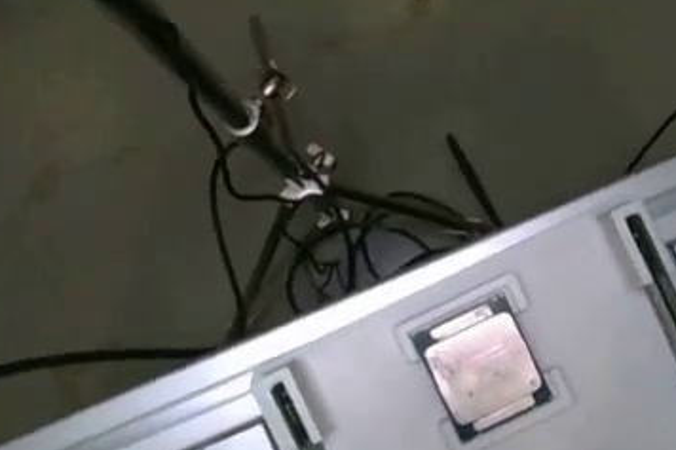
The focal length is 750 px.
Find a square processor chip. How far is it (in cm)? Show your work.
Location: (487, 373)
Endpoints: (457, 315), (507, 418)
Size in pixels = sqrt((507 - 457)^2 + (418 - 315)^2) = 114 px
Real size ≈ 5.0 cm
Distance = focal length * real size / size in pixels = 750 * 5.0 / 114 = 32.9 cm
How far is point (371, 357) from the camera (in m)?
0.340
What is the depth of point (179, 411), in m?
0.346
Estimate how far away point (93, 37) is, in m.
1.218
